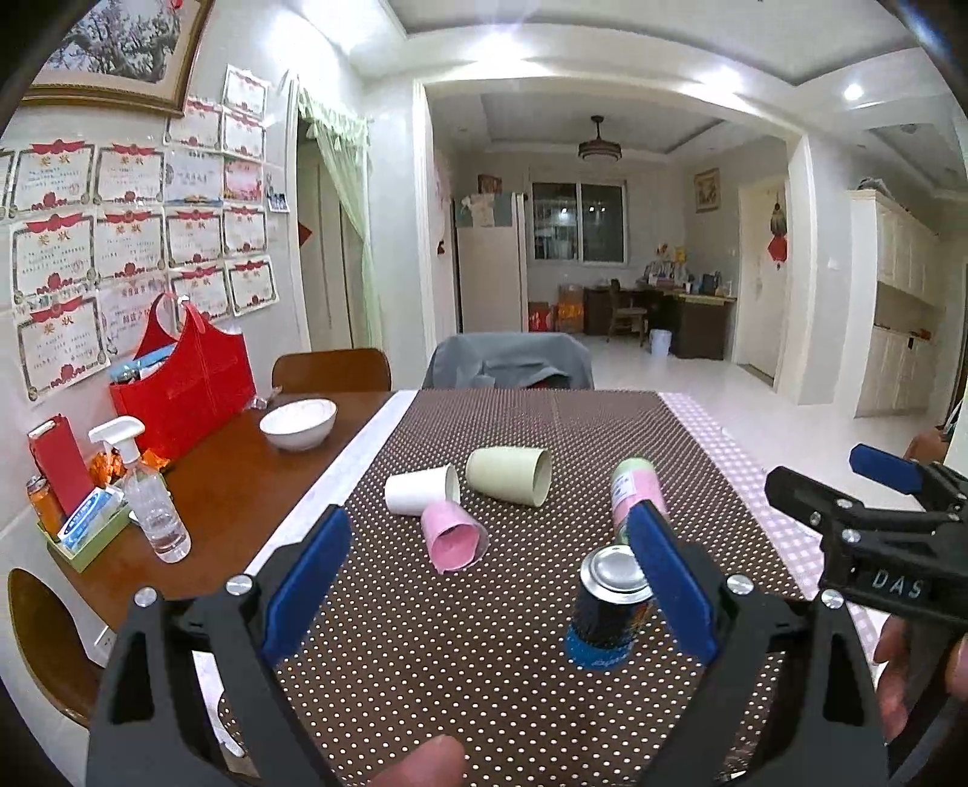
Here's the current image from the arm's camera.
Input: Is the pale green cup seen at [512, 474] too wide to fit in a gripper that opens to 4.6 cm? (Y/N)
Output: Y
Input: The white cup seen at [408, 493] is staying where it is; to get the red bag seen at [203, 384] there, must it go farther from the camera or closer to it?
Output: closer
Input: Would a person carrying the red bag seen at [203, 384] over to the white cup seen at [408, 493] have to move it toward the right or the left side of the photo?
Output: right
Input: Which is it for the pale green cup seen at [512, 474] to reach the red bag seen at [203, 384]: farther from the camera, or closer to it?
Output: farther
